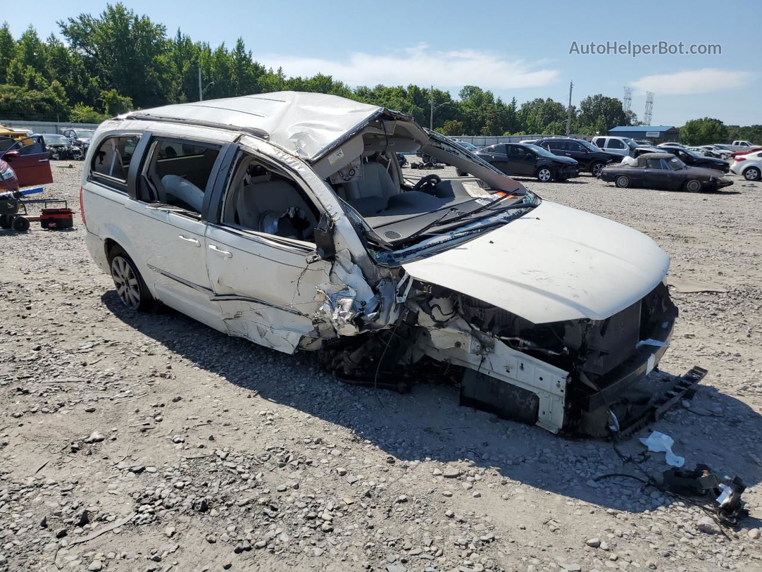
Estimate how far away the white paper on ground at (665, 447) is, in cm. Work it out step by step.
Opposite edges: (640, 437), (681, 466)
Actual span ≈ 31.5 cm
Span in the image = √((681 - 640)² + (466 - 437)²) = 50 px
Focal length ≈ 590 px
Distance from the camera = focal length × actual span / span in the image = 590 × 31.5 / 50 = 371.7 cm
